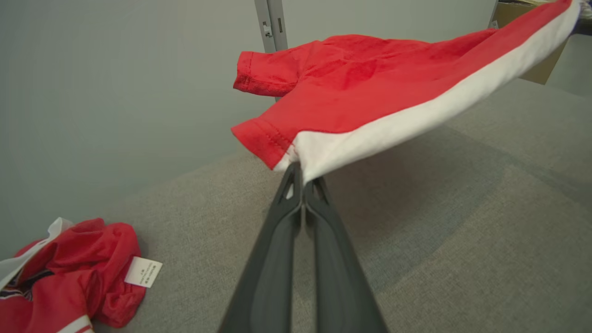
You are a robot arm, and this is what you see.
I'm about to grab the white label @ (x=144, y=267). How wide is it? Reply in plain English.
=> Just about 2.7 centimetres.
How far does the camera sit from the garment @ (x=68, y=289)? Reply in plain English.
=> Around 17.0 centimetres.
Distance of the white label @ (x=144, y=267) from the lens? Reply in plain English.
=> It's 21.1 centimetres away.
